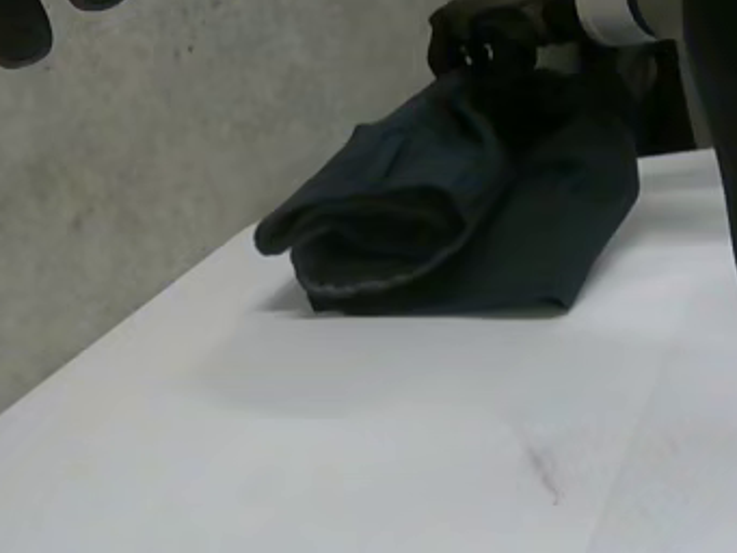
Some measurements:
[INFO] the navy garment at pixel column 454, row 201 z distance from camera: 57.9 centimetres
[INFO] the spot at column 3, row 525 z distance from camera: 54.1 centimetres
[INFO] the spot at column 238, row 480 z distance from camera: 49.4 centimetres
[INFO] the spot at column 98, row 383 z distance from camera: 70.6 centimetres
